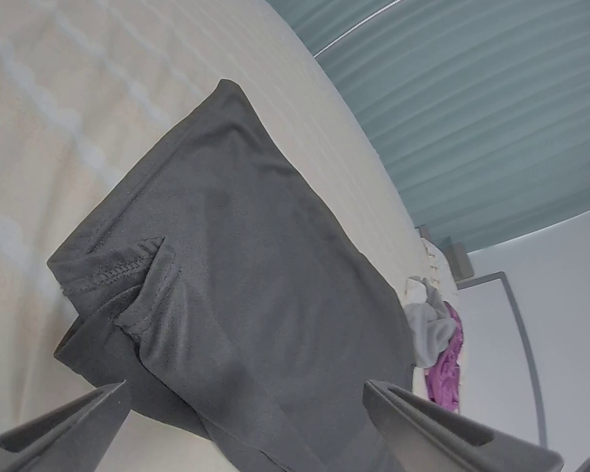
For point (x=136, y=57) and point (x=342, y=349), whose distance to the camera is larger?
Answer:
Point (x=342, y=349).
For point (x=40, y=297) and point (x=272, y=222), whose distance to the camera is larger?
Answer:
Point (x=272, y=222).
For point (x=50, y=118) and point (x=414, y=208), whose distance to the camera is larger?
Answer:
Point (x=414, y=208).
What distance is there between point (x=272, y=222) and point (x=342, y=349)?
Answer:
About 16.8 centimeters.
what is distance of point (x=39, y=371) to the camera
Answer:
About 6.7 centimeters.
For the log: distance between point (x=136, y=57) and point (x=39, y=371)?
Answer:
About 26.7 centimeters.
